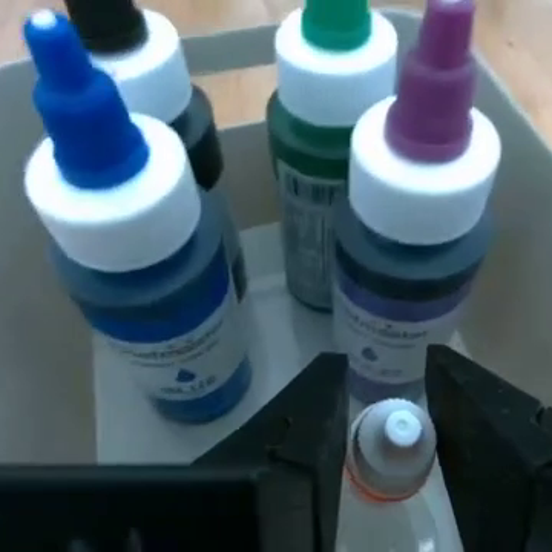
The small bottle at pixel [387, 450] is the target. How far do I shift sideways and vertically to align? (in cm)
Move the gripper 0.2 centimetres left and 0.4 centimetres down.
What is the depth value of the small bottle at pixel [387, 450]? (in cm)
About 8.8 centimetres.
